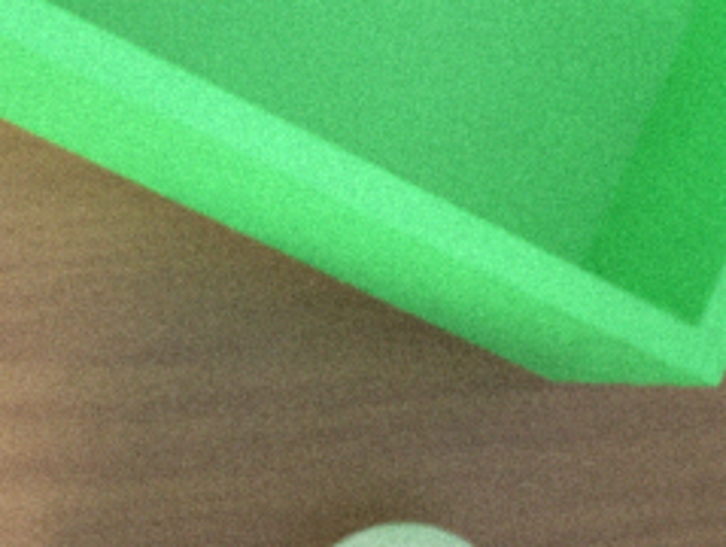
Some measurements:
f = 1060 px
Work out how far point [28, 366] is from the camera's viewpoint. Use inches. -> 5.0 inches, roughly.
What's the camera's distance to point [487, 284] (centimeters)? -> 8.9 centimeters from the camera.
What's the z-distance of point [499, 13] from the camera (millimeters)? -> I'd say 134 millimeters.
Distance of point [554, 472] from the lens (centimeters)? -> The camera is 13.2 centimeters from point [554, 472].
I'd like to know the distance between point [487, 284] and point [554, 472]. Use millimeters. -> Around 51 millimeters, point to point.
